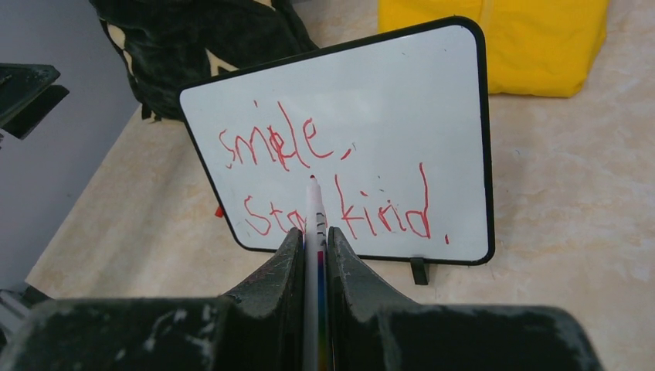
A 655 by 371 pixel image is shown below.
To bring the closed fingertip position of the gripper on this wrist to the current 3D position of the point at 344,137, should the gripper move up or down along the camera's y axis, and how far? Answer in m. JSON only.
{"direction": "up", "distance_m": 0.065}

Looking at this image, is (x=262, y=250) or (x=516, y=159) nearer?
(x=516, y=159)

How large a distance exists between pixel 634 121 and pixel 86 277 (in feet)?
2.59

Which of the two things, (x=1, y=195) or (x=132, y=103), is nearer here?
(x=1, y=195)

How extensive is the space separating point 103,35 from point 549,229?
2.938 feet

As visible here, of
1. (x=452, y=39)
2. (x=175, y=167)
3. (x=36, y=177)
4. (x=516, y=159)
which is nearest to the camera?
(x=452, y=39)

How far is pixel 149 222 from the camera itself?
1.861 feet

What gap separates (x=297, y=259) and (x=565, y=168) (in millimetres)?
354

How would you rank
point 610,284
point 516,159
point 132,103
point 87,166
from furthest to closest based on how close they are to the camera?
point 132,103
point 87,166
point 516,159
point 610,284

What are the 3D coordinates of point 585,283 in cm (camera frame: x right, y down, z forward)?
(22.7, 8.4, 29.1)

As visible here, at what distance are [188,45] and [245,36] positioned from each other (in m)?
0.08

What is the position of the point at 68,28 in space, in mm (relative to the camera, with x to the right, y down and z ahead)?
(-527, -322, 670)

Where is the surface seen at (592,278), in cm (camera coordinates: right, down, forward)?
(23.3, 8.0, 29.0)

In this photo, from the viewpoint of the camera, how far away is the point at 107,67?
0.74 metres

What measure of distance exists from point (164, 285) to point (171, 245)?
0.207 ft

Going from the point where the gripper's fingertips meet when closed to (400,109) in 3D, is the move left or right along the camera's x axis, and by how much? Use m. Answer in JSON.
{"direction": "right", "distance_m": 0.061}

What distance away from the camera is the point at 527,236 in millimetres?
327

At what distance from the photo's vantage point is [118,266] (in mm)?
546

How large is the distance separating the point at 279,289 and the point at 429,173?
0.23m

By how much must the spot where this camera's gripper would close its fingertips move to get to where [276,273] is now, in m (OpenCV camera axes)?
(-0.010, 0.002, -0.060)

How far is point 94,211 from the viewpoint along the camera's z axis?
651 mm

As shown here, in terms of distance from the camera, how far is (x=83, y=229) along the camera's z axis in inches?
24.98

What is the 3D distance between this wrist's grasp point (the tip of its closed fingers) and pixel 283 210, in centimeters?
22.4

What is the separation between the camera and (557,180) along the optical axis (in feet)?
1.11

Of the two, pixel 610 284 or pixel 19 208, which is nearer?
pixel 610 284

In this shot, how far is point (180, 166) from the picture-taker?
23.86 inches

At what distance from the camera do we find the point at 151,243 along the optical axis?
54.2 centimetres
